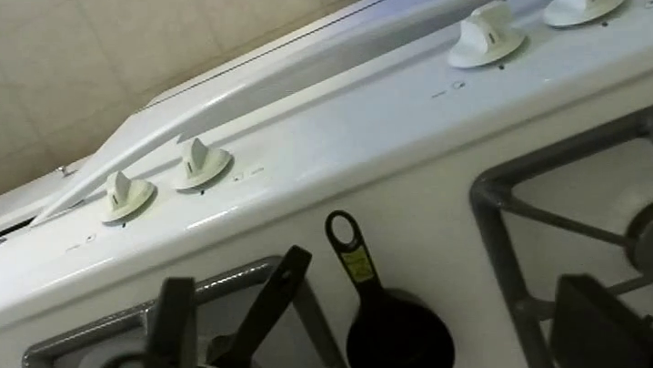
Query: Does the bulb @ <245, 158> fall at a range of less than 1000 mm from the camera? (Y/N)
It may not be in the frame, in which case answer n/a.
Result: n/a
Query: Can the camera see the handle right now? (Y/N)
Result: Y
